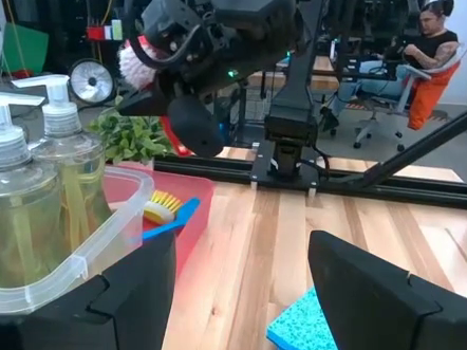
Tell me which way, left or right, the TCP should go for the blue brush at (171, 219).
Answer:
left
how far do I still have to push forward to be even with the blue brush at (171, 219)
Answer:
approx. 0.368 metres
